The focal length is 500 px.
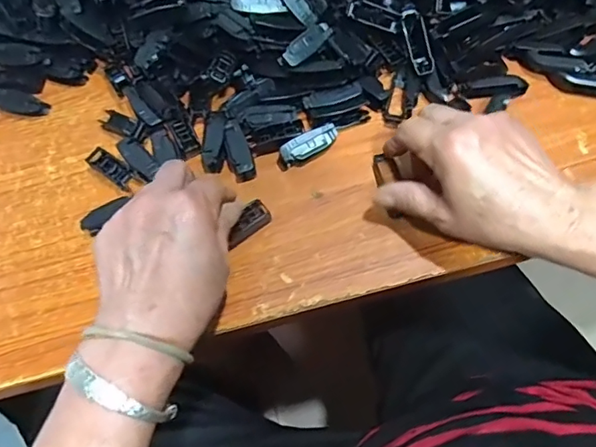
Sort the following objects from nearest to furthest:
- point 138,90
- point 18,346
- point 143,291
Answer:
point 143,291, point 18,346, point 138,90

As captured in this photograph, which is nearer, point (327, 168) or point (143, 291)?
point (143, 291)

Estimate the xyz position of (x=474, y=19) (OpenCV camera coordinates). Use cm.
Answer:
(14.6, -16.9, 41.0)

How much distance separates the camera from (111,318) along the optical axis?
28.3 cm

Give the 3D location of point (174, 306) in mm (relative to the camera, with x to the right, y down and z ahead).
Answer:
(-68, 46, 283)

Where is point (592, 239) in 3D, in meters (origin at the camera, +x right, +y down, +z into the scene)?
(0.170, 0.009, 0.281)

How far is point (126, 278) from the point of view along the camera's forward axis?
291mm

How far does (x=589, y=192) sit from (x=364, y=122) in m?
0.185

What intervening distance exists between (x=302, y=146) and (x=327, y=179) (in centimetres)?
3.2

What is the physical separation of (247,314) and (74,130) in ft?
0.747

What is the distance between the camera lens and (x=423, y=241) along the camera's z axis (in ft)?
1.217

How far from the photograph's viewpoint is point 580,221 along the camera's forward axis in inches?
11.23

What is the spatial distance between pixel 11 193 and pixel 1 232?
0.035 metres

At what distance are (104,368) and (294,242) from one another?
0.164 meters

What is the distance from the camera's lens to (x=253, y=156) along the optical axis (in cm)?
41.6

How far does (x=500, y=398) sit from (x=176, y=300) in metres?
0.250

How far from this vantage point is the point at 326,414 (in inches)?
34.65

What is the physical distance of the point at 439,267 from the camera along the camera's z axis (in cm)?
36.4

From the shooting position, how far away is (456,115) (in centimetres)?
31.8

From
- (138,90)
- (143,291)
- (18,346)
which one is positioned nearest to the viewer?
(143,291)

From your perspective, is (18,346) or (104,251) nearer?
(104,251)

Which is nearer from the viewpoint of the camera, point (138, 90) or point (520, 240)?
point (520, 240)

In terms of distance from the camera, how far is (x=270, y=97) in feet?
1.379
